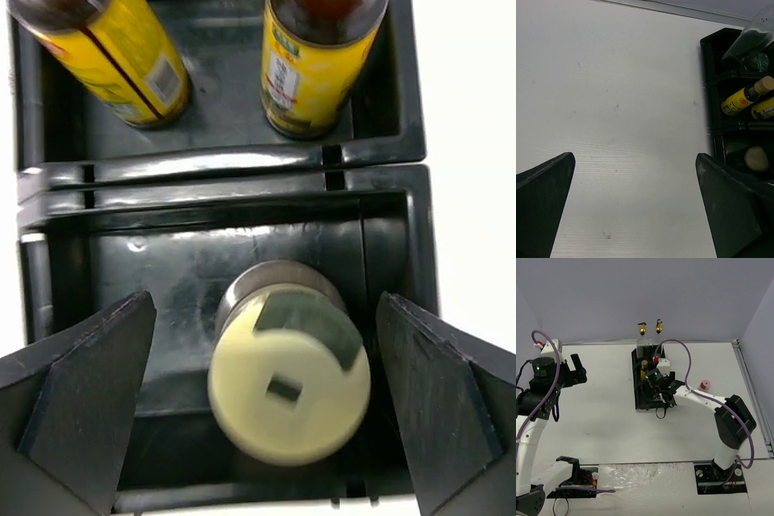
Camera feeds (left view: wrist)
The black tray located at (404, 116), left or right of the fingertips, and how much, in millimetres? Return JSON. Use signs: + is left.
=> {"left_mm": -51}
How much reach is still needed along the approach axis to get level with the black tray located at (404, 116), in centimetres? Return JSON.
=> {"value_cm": 5.8}
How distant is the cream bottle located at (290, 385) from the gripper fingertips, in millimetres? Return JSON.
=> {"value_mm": 30}
